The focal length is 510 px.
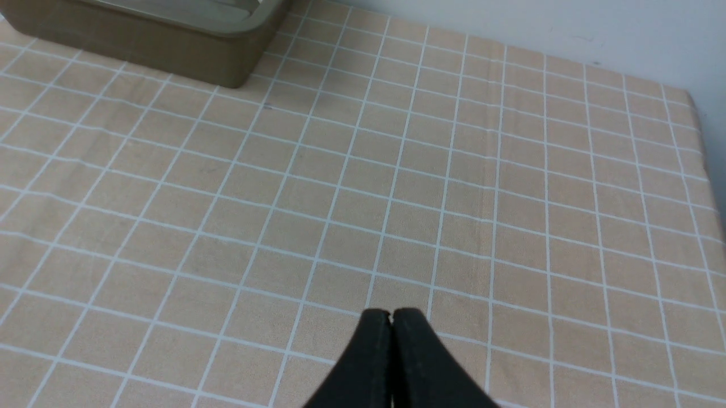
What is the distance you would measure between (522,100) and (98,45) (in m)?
0.434

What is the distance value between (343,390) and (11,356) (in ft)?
1.150

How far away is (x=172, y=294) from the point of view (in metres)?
0.368

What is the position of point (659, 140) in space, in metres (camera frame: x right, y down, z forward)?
(0.307, -0.079, 0.557)

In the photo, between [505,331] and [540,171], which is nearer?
[505,331]

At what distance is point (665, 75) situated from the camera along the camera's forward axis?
2.014 feet

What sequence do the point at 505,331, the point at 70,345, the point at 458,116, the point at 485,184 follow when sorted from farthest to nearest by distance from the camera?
the point at 458,116, the point at 485,184, the point at 505,331, the point at 70,345

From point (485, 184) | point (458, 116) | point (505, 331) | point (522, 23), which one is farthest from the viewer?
point (522, 23)

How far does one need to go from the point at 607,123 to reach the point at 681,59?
0.132 meters

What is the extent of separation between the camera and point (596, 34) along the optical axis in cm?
59.4

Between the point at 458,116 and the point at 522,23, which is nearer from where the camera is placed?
the point at 458,116

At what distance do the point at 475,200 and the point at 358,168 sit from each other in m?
0.111

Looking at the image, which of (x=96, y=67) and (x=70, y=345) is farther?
(x=96, y=67)

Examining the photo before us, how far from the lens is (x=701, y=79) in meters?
0.608

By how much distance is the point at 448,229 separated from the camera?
0.445 meters

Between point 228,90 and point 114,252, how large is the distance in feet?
0.655

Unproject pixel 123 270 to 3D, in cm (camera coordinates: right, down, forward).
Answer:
(-18.3, 4.2, 37.8)

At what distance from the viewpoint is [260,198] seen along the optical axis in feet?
1.434

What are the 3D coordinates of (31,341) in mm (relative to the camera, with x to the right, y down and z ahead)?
(-228, 85, 342)

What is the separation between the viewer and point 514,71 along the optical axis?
597 millimetres

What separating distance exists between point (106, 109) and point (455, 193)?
33.1 cm

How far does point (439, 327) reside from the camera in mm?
387

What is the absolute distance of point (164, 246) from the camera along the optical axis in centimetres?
39.3
